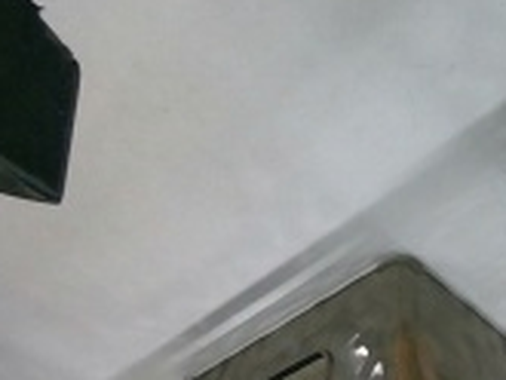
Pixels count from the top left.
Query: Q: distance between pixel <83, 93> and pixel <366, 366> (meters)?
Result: 0.132
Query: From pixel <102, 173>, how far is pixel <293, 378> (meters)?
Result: 0.134
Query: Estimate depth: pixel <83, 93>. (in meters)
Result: 0.235
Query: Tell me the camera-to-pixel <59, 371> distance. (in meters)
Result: 0.349
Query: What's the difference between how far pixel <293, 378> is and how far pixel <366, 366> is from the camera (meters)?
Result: 0.092
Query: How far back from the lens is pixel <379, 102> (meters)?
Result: 0.214
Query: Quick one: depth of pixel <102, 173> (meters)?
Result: 0.257
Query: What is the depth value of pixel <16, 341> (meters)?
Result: 0.338
